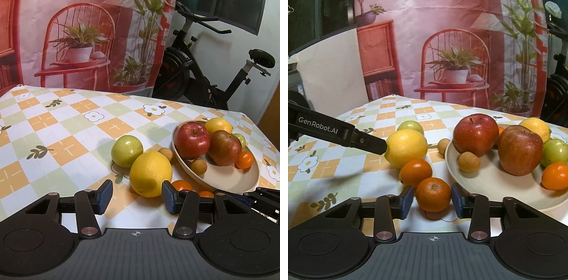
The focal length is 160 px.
Which is further into the scene, the surface at 440,194 or the beige plate @ 493,185?
The beige plate @ 493,185 is further.
Tell me whether the large lemon @ 406,148 is closer to the camera than the surface at 502,114.
Yes.
What is the distance between the camera and the surface at 423,48? (in centimetres)
77.3 cm from the camera.
Where along the depth axis is the surface at 509,267, counting from the camera? (in centimetres)
The depth is 3.4 cm.
